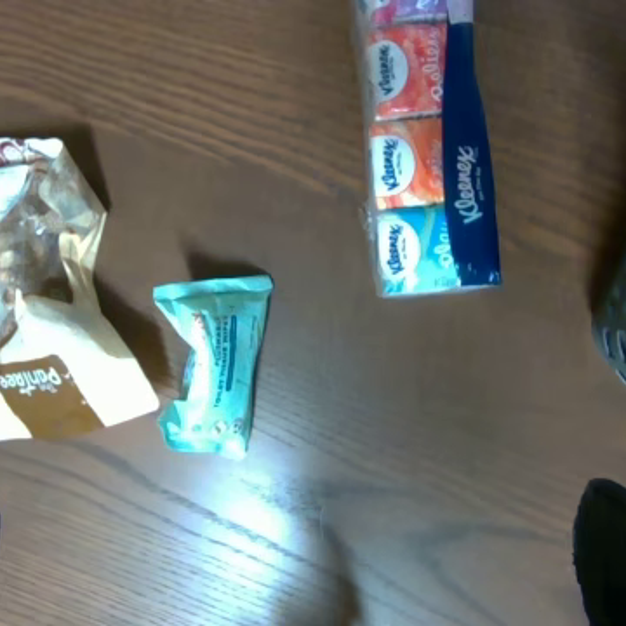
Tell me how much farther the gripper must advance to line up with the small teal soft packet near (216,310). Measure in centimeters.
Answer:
26.1 cm
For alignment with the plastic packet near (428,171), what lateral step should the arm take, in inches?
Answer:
4.0 in to the right
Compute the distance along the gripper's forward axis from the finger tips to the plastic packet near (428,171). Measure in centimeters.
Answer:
27.1 cm
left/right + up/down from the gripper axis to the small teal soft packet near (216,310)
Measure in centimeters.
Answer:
2.9 cm to the left; 8.8 cm down
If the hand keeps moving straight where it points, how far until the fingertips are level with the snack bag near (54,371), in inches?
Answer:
10.0 in
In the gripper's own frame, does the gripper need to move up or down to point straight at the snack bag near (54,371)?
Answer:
down
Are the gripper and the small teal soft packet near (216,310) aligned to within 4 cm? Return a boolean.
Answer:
false
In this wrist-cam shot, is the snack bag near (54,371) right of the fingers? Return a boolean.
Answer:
false
